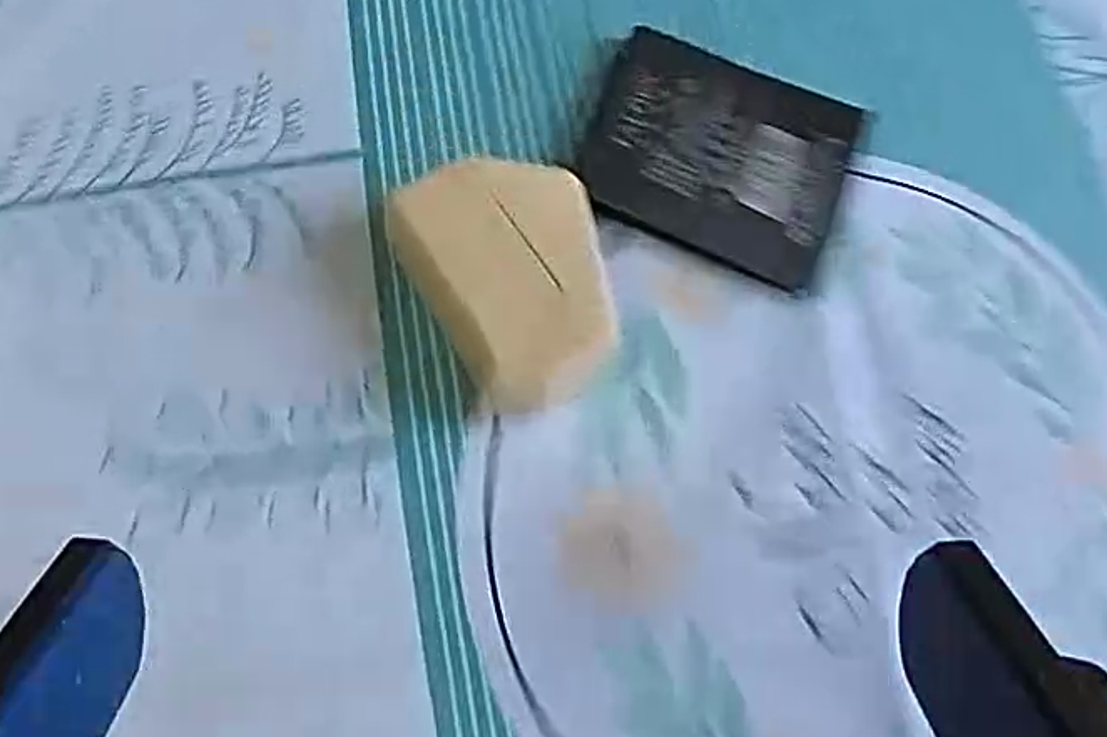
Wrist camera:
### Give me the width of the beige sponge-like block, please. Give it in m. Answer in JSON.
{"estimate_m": 0.040}

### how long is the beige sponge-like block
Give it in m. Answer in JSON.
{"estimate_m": 0.060}

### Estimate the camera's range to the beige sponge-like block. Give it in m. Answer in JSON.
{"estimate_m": 0.233}

